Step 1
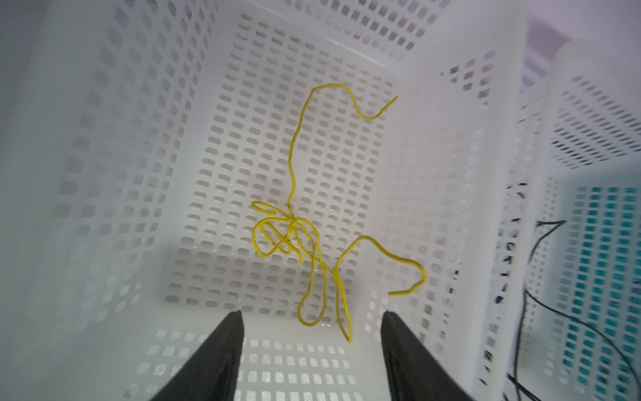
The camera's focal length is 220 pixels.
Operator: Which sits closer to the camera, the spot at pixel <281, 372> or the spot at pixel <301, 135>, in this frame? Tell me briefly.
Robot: The spot at pixel <281, 372> is closer to the camera.
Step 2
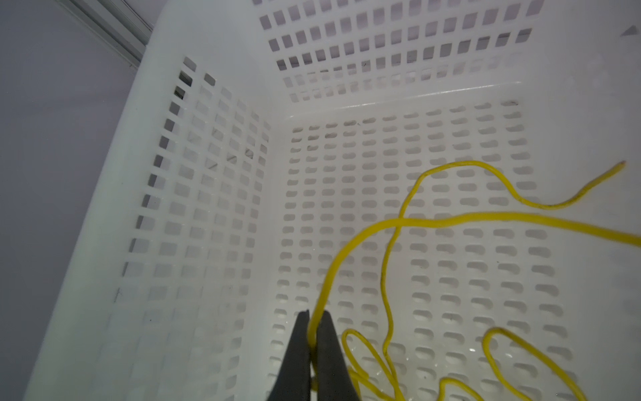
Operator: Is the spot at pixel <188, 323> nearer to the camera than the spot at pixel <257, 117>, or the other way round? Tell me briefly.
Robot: Looks like the spot at pixel <188, 323>.
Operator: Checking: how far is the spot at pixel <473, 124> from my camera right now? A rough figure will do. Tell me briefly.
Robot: Close to 16 cm.
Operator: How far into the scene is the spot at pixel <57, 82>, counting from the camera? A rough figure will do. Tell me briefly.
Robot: Looks like 21 cm.
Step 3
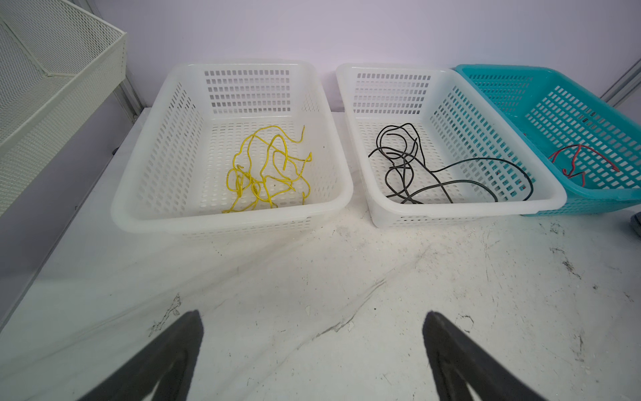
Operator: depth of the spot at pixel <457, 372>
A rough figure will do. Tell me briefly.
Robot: Around 8 cm.
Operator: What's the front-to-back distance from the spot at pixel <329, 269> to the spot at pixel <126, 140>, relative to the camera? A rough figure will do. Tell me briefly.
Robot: It's 12 cm deeper.
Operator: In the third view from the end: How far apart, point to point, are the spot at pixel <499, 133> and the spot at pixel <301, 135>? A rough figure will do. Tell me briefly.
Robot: roughly 16 cm
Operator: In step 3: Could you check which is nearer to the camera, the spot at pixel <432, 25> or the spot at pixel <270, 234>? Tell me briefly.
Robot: The spot at pixel <270, 234> is nearer.
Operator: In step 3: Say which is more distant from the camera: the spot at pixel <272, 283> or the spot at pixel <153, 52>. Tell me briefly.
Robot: It would be the spot at pixel <153, 52>.
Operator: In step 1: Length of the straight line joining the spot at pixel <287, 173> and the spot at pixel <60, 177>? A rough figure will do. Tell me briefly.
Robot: Around 15 cm.
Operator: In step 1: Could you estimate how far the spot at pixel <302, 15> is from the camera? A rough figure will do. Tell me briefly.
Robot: 22 cm from the camera.
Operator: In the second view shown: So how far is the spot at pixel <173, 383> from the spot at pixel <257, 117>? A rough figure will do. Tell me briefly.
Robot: Roughly 17 cm in a straight line.
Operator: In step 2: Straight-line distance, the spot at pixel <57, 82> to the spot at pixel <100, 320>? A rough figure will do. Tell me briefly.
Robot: ~24 cm
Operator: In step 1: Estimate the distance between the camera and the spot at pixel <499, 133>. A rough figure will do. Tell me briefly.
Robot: Maybe 16 cm.
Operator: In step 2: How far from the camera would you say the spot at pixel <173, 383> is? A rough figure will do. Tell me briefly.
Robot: 12 cm, roughly.
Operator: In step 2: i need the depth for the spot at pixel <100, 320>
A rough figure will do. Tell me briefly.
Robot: Close to 10 cm.
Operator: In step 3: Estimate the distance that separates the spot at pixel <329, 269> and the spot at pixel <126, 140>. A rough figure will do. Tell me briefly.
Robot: roughly 46 cm
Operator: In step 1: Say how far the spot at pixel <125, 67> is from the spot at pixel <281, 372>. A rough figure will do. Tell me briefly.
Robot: Approximately 22 cm.
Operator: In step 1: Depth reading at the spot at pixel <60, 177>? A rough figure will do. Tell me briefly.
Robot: That's 10 cm.
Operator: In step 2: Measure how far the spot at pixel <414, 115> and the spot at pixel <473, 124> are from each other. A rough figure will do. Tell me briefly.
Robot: Straight line: 4 cm.
